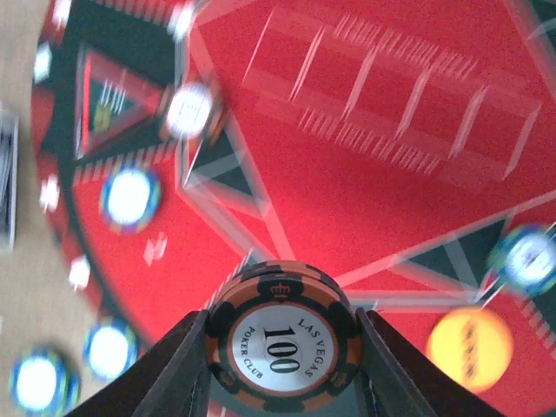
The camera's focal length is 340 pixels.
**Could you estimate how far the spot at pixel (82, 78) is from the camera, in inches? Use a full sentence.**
The spot at pixel (82, 78) lies at roughly 9.2 in from the camera.

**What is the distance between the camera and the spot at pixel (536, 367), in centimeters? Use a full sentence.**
In camera coordinates, the spot at pixel (536, 367) has a depth of 21.0 cm.

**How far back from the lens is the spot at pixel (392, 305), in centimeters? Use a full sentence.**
The camera is separated from the spot at pixel (392, 305) by 21.7 cm.

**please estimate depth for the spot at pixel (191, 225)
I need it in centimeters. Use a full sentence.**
Seen from the camera, the spot at pixel (191, 225) lies at a depth of 22.7 cm.

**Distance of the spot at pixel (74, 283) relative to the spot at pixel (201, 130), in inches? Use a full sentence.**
The estimated distance from the spot at pixel (74, 283) to the spot at pixel (201, 130) is 5.5 in.

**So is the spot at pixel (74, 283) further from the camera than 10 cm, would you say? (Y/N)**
Y

